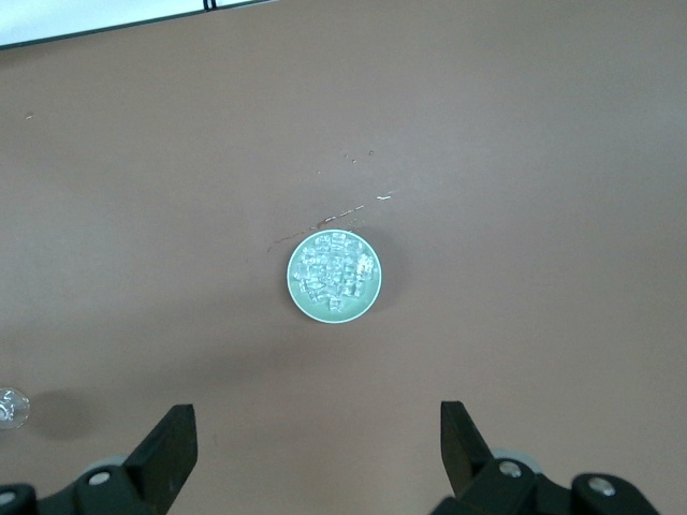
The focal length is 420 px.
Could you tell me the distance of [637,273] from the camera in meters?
0.646

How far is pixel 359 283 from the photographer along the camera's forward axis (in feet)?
2.005

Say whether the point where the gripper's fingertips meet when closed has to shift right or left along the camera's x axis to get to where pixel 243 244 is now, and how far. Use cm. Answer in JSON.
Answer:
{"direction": "left", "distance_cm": 14.6}

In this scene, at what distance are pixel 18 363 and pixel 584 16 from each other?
1.016 m

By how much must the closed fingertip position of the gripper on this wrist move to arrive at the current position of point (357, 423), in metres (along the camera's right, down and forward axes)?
(0.030, 0.202, 0.496)

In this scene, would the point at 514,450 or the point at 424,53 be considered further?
the point at 514,450

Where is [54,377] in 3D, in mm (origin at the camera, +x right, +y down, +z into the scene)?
(-460, 186, 649)

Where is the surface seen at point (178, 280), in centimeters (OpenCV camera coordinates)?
(-25.8, 3.3, 63.9)

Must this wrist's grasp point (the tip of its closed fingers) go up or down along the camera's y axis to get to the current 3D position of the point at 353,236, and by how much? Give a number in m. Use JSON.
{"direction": "up", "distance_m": 0.092}

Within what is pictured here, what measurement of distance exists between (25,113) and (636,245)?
95.3 cm

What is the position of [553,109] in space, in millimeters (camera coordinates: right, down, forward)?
(314, -226, 624)

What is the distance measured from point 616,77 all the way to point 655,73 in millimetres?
58

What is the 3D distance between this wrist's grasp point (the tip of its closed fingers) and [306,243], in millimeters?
441

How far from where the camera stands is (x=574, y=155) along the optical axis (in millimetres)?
630

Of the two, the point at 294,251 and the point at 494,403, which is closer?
the point at 294,251

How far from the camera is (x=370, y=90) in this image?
618mm

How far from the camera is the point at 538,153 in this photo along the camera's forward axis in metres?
0.629

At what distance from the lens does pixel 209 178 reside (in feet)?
2.056

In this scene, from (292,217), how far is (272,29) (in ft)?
0.913

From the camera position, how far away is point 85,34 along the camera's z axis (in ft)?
1.999

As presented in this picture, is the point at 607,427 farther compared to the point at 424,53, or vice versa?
the point at 607,427

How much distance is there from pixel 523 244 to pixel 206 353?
521mm

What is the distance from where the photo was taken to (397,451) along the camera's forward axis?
66.4 centimetres

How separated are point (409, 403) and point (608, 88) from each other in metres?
0.572

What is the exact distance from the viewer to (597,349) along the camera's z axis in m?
0.655
